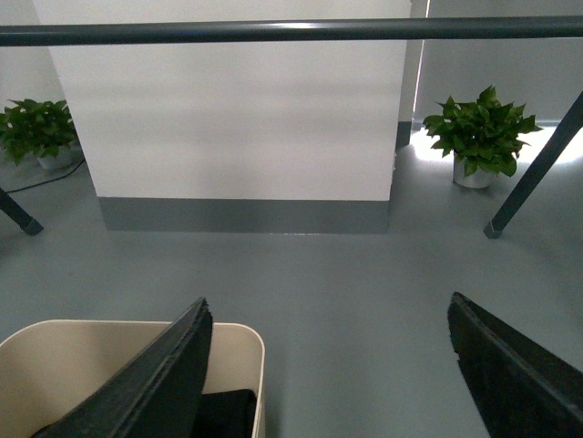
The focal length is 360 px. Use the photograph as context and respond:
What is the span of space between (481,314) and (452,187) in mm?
1455

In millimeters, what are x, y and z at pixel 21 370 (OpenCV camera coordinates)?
(-376, 203, 499)

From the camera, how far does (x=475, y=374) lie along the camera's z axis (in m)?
0.087

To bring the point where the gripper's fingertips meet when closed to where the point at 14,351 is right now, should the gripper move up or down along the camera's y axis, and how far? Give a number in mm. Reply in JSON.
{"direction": "down", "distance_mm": 150}

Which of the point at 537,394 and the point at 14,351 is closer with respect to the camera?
the point at 537,394

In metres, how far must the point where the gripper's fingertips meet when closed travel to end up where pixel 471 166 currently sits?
1.373

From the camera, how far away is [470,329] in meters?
0.087

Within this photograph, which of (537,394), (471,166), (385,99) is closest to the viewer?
(537,394)

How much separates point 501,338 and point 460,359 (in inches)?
0.71

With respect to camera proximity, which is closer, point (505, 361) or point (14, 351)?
point (505, 361)

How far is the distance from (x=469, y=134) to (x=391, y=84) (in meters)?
0.606

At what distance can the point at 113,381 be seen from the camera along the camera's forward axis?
0.068m

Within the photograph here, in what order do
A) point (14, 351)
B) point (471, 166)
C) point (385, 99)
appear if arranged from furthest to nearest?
point (471, 166) → point (385, 99) → point (14, 351)

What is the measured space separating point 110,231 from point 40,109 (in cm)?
74.0

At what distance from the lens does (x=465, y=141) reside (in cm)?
132.7

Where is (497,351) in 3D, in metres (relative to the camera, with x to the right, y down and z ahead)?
(0.044, 0.028, 0.077)

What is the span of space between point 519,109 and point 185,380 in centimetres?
155.5

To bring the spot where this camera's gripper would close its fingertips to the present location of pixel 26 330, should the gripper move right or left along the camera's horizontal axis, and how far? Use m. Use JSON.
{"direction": "left", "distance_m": 0.367}

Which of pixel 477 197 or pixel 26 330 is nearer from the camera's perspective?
pixel 26 330

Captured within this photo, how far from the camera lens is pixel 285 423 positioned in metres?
0.632

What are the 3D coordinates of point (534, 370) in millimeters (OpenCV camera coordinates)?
(46, 28, 69)

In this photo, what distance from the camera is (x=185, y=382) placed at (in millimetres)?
80

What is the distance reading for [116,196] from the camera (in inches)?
43.12

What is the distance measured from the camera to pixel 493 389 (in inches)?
3.15

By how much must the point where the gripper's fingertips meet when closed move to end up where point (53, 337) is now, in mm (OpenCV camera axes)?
(-345, 138, 407)

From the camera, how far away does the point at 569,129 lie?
0.766 meters

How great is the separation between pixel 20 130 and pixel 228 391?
1510 millimetres
